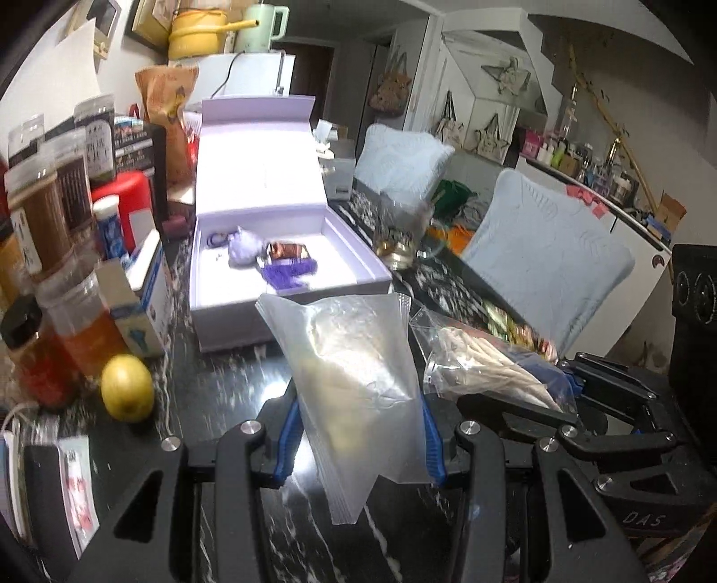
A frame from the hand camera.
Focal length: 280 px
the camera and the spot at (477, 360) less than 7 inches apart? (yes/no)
Yes
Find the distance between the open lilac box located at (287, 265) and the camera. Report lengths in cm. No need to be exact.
Around 38 centimeters
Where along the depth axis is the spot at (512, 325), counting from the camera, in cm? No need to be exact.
Around 33 centimeters
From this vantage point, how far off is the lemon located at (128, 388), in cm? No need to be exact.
Around 16 centimeters
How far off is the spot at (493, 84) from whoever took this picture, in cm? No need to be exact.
Around 168 centimeters
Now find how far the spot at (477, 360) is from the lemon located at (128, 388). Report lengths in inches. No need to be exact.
Around 10 inches
